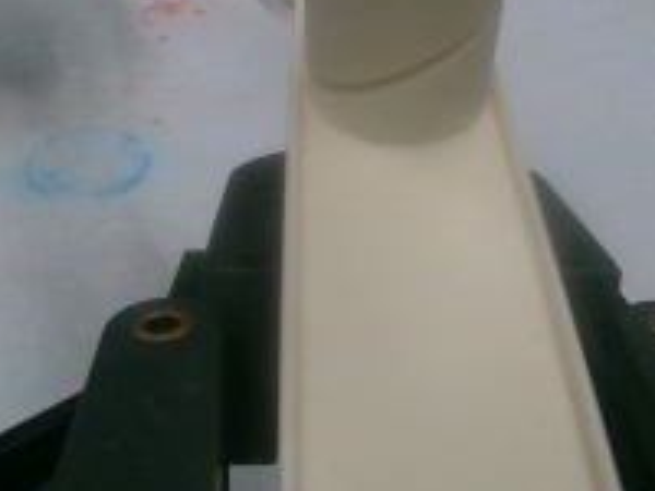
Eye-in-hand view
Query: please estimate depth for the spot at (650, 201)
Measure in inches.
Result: 10.9 in
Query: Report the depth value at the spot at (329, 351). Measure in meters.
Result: 0.076 m
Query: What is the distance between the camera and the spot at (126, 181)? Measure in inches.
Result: 10.7 in
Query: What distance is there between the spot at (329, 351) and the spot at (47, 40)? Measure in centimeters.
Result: 31.6 cm
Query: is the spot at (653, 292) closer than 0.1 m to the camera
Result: no
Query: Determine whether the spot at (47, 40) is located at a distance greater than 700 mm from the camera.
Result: no
